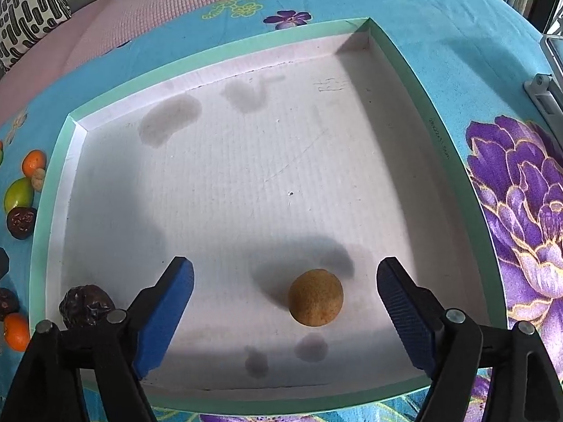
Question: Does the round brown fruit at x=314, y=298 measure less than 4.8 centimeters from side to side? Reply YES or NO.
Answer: YES

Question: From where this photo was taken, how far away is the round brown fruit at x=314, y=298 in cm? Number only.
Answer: 11.2

